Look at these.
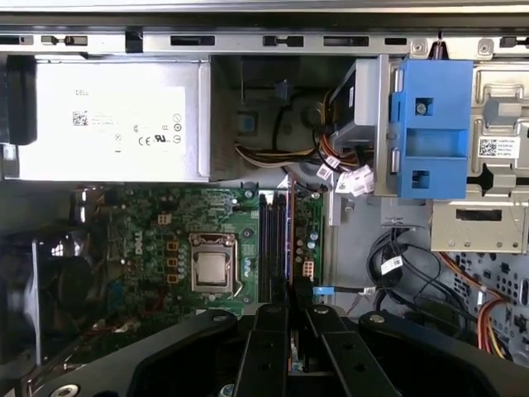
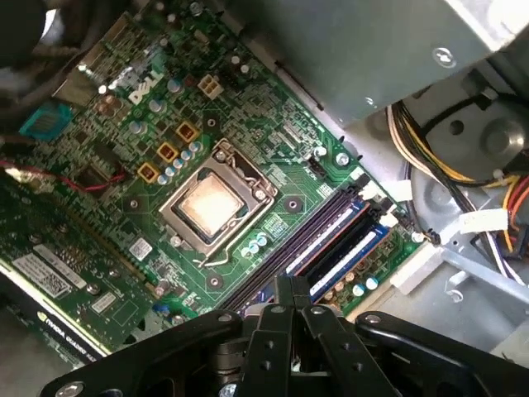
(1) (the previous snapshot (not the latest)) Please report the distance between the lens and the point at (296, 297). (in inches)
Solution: 5.6 inches
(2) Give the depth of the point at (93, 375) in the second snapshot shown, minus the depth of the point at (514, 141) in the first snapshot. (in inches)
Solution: -4.8 inches
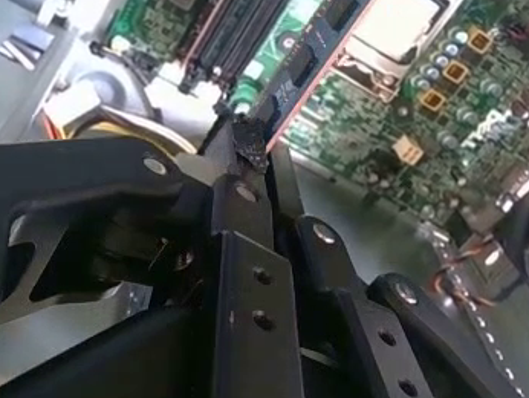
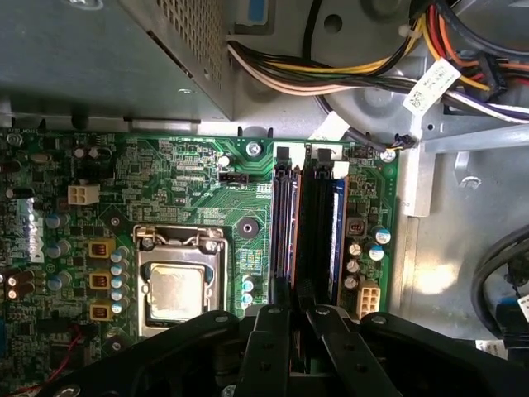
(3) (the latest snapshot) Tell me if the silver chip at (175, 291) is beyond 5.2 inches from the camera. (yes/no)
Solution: Yes
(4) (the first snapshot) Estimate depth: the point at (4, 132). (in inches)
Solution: 8.0 inches
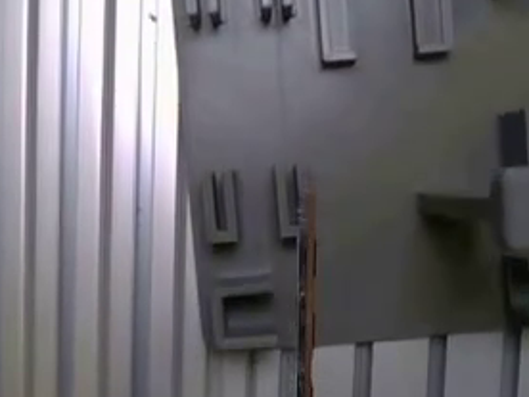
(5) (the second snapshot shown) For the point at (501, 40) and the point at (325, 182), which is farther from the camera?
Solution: The point at (325, 182)
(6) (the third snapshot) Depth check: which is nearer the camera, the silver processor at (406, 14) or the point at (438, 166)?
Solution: The silver processor at (406, 14)
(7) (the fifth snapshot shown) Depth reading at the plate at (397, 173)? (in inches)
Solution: 15.4 inches
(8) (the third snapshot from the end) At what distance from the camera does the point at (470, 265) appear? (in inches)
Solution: 13.7 inches
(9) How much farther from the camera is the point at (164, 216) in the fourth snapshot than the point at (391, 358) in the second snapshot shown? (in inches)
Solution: 3.1 inches
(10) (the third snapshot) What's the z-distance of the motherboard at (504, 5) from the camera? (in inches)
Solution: 12.1 inches
